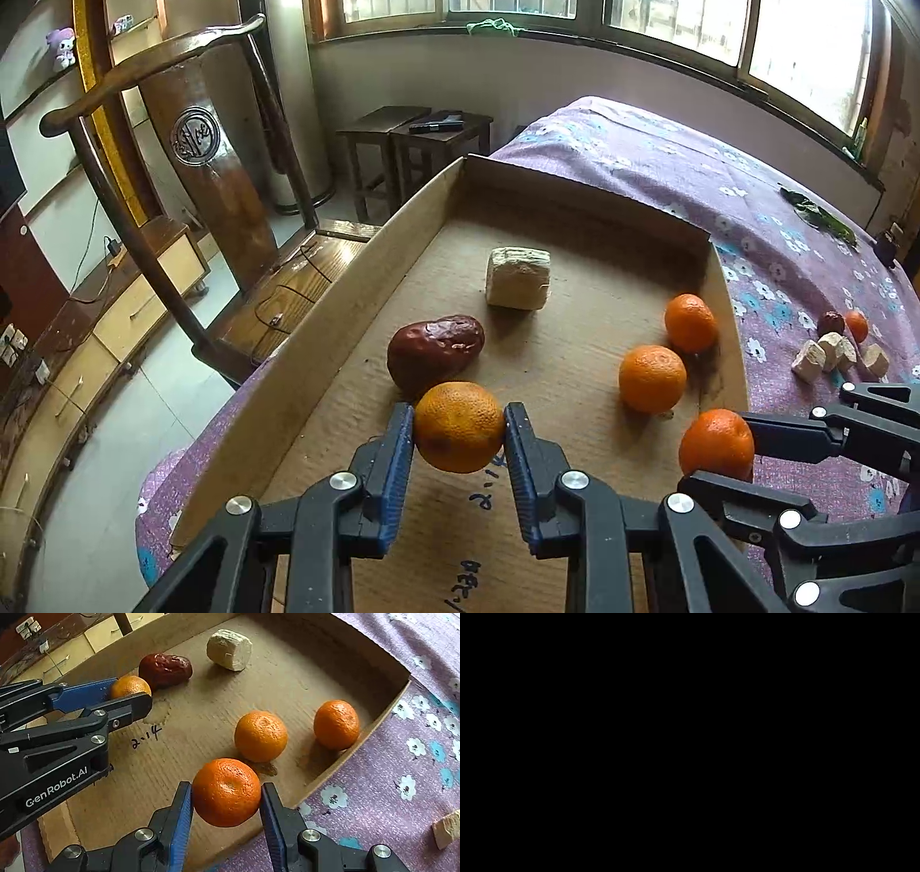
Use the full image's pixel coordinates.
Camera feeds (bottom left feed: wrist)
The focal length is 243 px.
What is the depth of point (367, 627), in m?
0.255
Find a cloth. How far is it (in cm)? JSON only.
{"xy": [425, 674], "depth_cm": 20.3}
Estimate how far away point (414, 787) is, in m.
0.143
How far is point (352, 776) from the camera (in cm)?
15.9
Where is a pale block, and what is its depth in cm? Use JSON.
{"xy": [230, 650], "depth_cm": 19.1}
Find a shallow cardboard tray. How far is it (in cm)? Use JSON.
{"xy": [358, 639], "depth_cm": 19.0}
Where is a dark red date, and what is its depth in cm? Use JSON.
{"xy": [166, 669], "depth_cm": 19.8}
